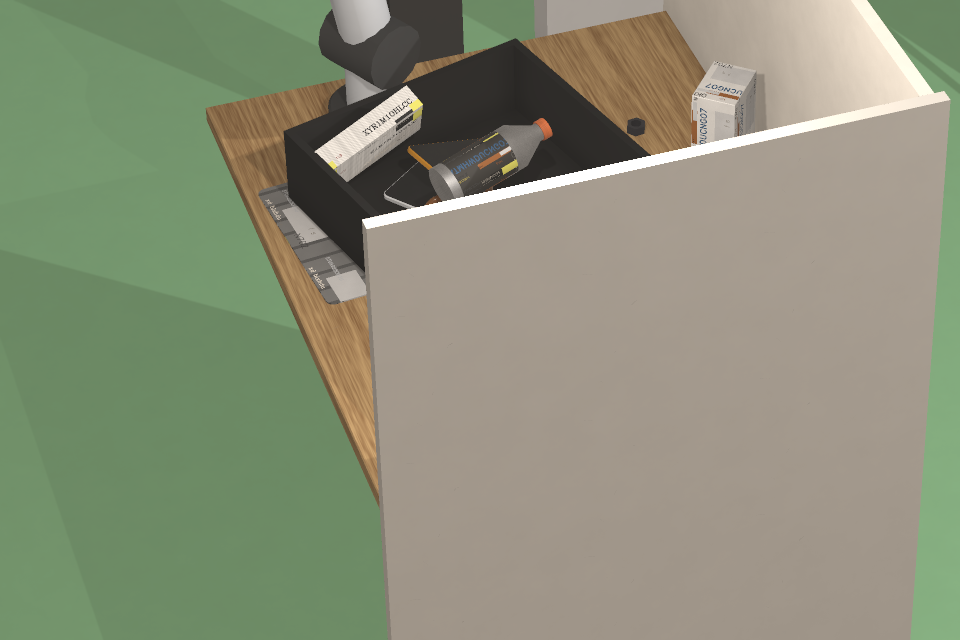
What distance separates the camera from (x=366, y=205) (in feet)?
16.003

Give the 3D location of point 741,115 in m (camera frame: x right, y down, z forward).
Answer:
(0.374, -0.292, 4.983)

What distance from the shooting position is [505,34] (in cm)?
693.0

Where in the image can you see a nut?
[636, 126]

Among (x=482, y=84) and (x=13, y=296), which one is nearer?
(x=482, y=84)

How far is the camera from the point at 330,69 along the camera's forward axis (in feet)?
22.492

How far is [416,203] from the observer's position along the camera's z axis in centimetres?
505.5

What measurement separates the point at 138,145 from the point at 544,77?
173.7 cm

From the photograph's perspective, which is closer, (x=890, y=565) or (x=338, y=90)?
(x=890, y=565)

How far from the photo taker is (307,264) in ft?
16.311

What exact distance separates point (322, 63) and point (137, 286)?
0.749 meters

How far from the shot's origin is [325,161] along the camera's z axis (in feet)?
16.266

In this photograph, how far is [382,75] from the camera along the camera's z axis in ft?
16.752

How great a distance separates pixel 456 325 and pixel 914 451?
766 mm

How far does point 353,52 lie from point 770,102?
24.10 inches

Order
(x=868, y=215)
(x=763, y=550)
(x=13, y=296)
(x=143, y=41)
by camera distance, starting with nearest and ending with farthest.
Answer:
(x=868, y=215) → (x=763, y=550) → (x=13, y=296) → (x=143, y=41)

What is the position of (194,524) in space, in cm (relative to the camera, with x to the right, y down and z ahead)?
(-48.0, 34.4, 586.8)

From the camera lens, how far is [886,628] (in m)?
4.995
